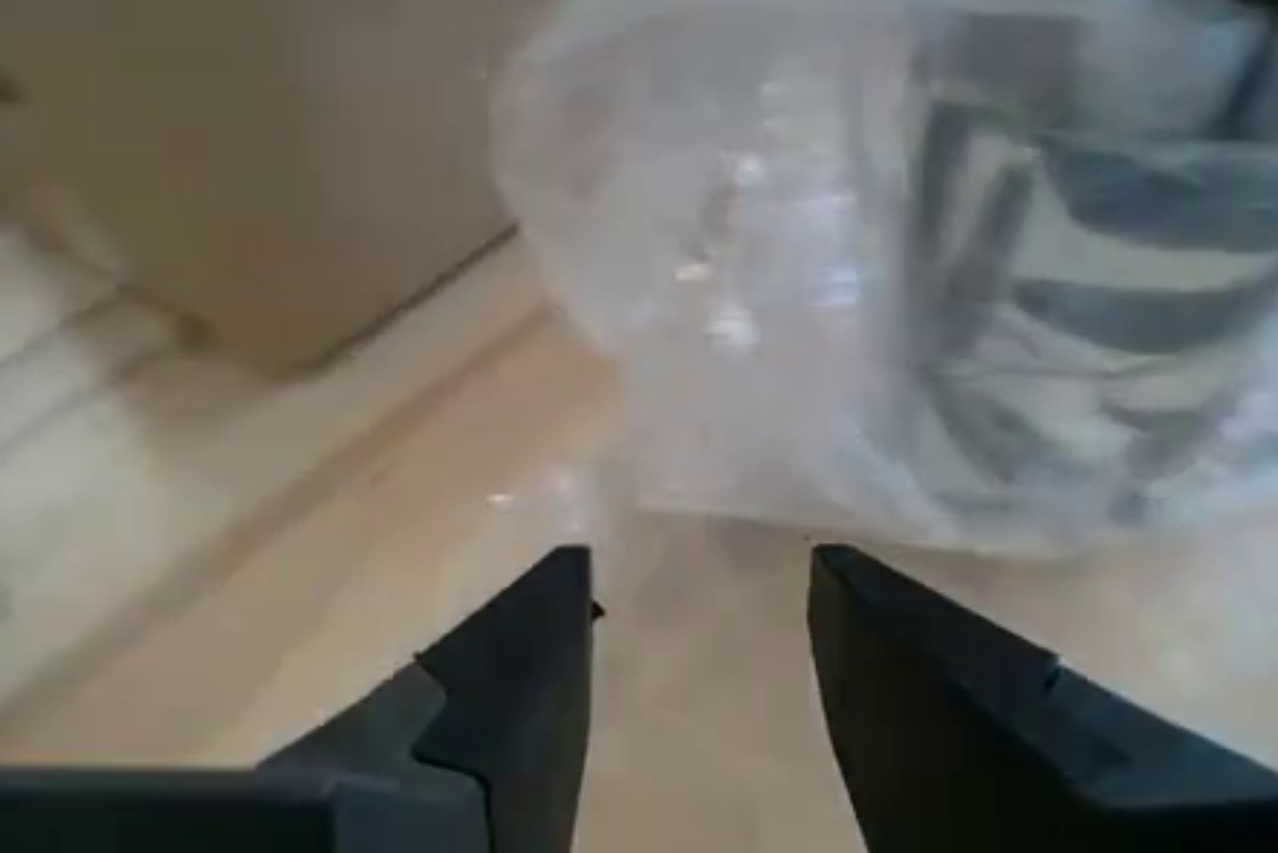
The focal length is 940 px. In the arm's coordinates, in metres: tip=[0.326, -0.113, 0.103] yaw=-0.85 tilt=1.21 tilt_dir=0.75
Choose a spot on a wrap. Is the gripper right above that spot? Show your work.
Wrap: pixel (1129, 212)
Spot straight below the gripper: below the image
Error right in the image: about 0.095 m
Error up in the image: about 0.095 m
Image right, in the arm's axes = (cos(yaw), sin(yaw)) = (cos(-0.85), sin(-0.85)) = (0.660, -0.751)
Image up, in the arm's axes = (-sin(yaw), cos(yaw)) = (0.751, 0.660)
Move = error right * image right + error up * image up = 0.095 * (0.660, -0.751) + 0.095 * (0.751, 0.660) = (0.134, -0.009) m
Goal = tip + move = (0.326, -0.113) + (0.134, -0.009) = (0.460, -0.122) m
Length of the move = sqrt(0.134^2 + (-0.009)^2) = 0.134 m
Lined up (within 0.02 m)? 0.134 >= 0.02, so no
